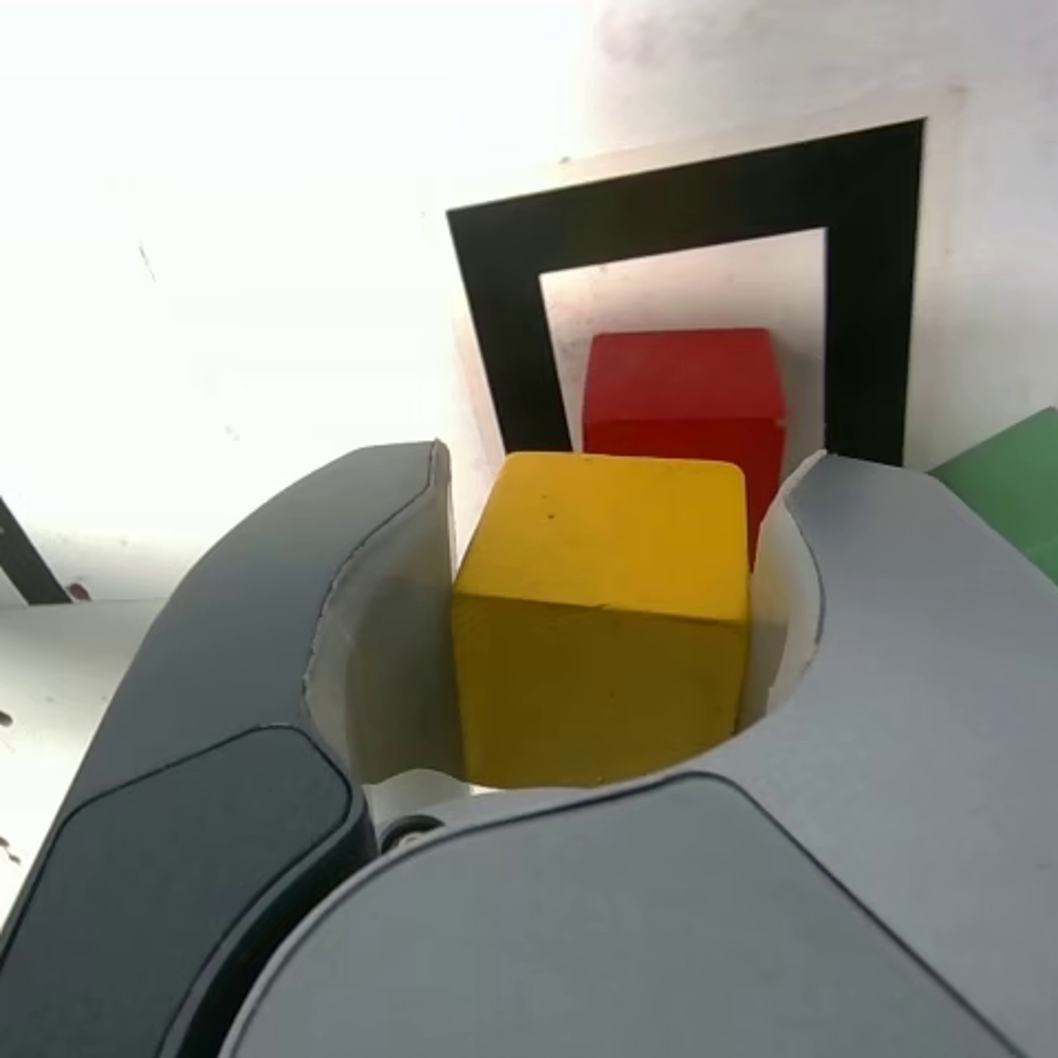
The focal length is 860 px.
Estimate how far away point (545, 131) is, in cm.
18.0
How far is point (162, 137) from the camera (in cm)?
19.7
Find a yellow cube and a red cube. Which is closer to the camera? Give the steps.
Yellow cube: pixel (600, 629), depth ≈ 11.1 cm
Red cube: pixel (675, 395), depth ≈ 17.7 cm
Comparison: 11.1 < 17.7
Answer: yellow cube
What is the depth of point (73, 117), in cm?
19.8
